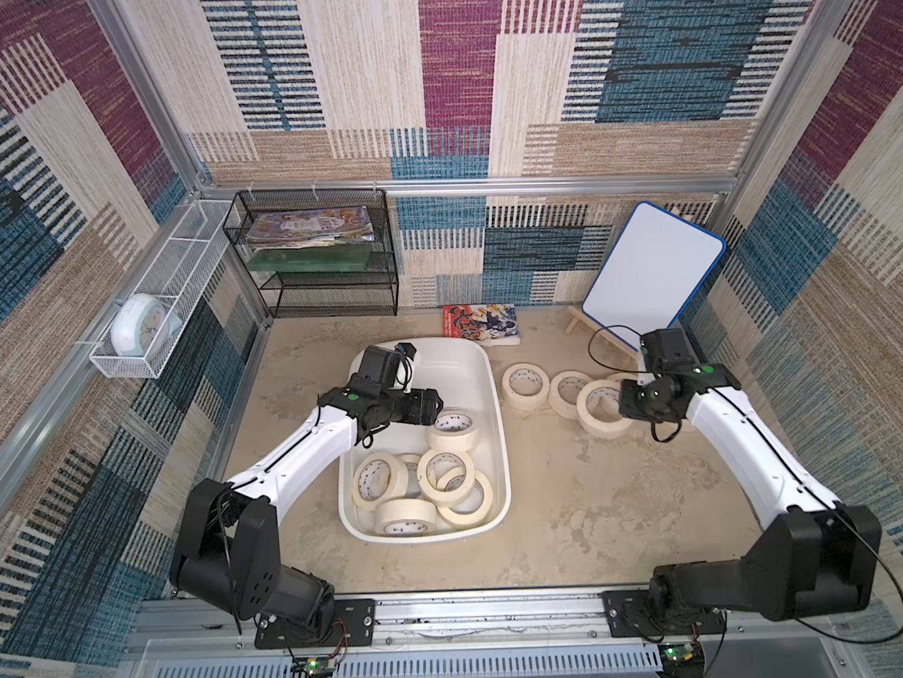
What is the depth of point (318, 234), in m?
0.823
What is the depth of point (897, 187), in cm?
64.0
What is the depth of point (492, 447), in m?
0.948
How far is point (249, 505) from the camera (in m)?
0.454
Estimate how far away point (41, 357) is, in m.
0.593
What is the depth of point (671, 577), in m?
0.652
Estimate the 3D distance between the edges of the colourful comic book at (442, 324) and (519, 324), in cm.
21.1
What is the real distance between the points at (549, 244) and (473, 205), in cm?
23.8
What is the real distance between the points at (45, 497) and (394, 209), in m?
0.814
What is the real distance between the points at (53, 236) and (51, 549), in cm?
44.4
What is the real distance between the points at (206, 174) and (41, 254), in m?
0.432
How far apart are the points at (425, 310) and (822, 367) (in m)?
0.912
